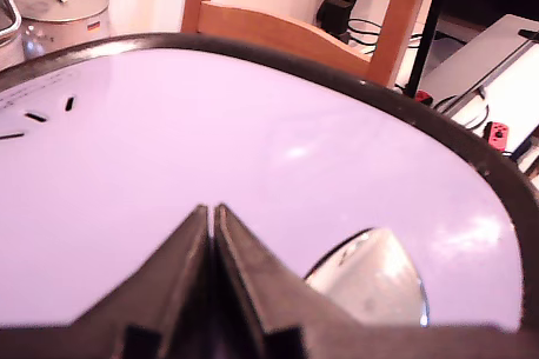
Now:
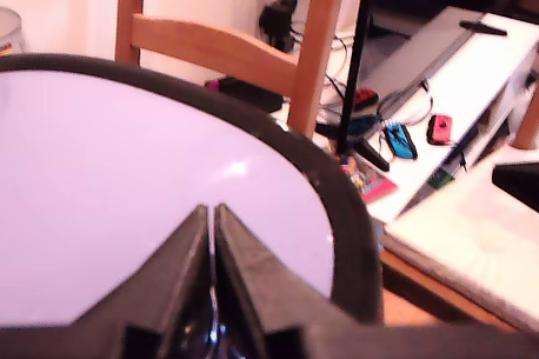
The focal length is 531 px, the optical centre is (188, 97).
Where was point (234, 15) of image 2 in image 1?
[293, 8]
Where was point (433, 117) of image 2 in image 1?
[489, 124]
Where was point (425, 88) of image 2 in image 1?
[481, 96]
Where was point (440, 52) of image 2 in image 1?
[499, 60]
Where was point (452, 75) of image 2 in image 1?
[509, 84]
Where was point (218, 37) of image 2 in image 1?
[288, 28]
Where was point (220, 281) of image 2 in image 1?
on the gripper
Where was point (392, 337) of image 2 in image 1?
on the gripper
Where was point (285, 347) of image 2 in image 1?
on the gripper
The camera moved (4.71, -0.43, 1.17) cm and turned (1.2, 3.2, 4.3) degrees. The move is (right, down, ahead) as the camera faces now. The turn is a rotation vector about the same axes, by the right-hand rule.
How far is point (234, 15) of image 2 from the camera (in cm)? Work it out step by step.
Match in image 1: (293, 8)
Lens distortion: small
Without the rotation = (293, 8) rotated by (-1.2, -3.2, -4.3) degrees = (256, 14)
Disparity in x = 256 - 234 = 22 px
Pixels from centre = 256 - 188 = 68 px
Depth = (focal length * move right - pixels from centre * move ahead) / disparity = (531 * 4.71 - 68 * 1.17) / 22 = (2501.01 - 79.56) / 22 = 2421.45 / 22 = 110.1 cm
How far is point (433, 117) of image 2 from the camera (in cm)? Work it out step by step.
Match in image 1: (489, 124)
Lens distortion: small
Without the rotation = (489, 124) rotated by (-1.2, -3.2, -4.3) degrees = (453, 113)
Disparity in x = 453 - 433 = 20 px
Pixels from centre = 453 - 188 = 265 px
Depth = (focal length * move right - pixels from centre * move ahead) / disparity = (531 * 4.71 - 265 * 1.17) / 20 = (2501.01 - 310.05) / 20 = 2190.96 / 20 = 109.5 cm
